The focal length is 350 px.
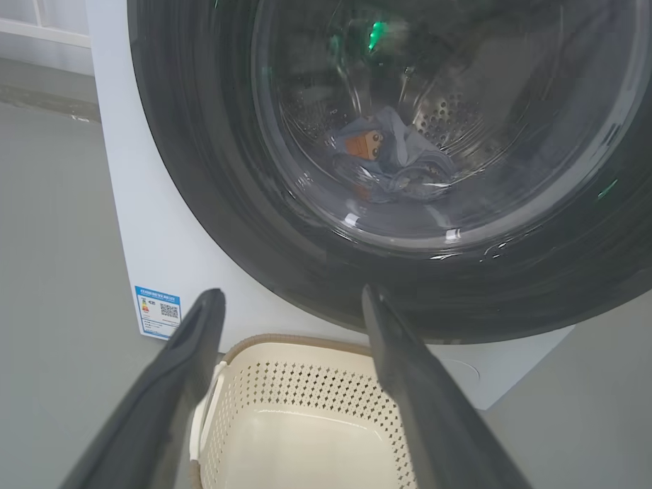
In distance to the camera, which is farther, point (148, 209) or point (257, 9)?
point (148, 209)

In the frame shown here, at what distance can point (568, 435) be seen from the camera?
0.587 metres

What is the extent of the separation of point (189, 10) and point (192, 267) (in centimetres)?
28.1

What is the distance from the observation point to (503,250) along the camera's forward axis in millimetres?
342

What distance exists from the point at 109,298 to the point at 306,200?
0.434 metres

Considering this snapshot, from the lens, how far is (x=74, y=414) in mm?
426

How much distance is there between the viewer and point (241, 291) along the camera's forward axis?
0.440 m

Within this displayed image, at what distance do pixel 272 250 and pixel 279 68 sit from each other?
0.564 ft

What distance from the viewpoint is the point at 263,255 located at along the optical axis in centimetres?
35.6

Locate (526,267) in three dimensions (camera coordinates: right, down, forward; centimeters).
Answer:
(18.9, 2.1, 33.8)

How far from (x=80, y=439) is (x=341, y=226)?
41.7 cm

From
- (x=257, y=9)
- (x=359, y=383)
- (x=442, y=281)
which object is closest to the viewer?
(x=257, y=9)

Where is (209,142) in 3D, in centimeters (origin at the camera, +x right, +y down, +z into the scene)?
(-10.3, -9.1, 29.8)

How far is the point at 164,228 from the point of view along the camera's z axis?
15.44 inches

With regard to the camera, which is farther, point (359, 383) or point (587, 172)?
point (359, 383)

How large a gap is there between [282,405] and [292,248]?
278 millimetres

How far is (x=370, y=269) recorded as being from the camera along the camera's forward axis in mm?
360

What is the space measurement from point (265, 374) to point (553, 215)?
15.15 inches

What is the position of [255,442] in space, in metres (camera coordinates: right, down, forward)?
(-0.095, 0.271, 0.471)

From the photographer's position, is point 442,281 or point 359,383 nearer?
point 442,281

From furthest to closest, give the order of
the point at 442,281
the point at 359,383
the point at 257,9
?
1. the point at 359,383
2. the point at 442,281
3. the point at 257,9

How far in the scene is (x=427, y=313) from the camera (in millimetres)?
364

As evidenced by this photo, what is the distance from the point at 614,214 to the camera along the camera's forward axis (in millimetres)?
297
